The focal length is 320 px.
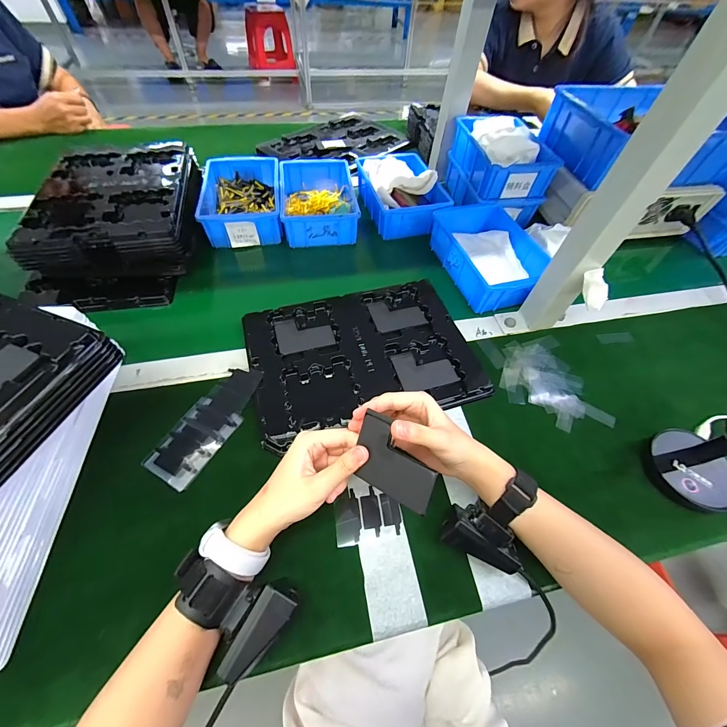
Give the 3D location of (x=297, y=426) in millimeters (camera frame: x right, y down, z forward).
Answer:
(-80, 76, 389)

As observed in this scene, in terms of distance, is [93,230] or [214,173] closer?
[93,230]

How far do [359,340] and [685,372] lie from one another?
0.519m

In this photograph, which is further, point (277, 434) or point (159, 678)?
point (277, 434)

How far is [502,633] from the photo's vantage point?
918mm

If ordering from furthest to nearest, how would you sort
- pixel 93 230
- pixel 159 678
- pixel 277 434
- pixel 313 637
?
pixel 93 230
pixel 277 434
pixel 313 637
pixel 159 678

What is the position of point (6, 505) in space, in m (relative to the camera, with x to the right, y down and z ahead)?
(-0.315, 0.125, 0.284)

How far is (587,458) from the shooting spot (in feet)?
1.294

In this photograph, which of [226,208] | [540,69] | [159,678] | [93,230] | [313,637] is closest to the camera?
[159,678]

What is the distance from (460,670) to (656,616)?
0.899ft

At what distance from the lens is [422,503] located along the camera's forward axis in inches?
9.87

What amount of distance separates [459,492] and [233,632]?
0.245m

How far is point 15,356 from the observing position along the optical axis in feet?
0.947

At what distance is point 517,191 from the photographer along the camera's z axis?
23.42 inches

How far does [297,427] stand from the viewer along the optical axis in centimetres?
38.7

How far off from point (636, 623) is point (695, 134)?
41.8cm

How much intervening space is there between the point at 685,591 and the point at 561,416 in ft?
5.465

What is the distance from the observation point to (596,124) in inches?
20.69

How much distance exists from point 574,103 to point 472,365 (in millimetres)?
522

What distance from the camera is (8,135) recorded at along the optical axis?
768mm

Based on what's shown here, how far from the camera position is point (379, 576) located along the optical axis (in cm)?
31.7

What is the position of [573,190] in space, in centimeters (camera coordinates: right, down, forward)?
(37.2, -30.7, 57.1)

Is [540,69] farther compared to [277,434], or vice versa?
[540,69]
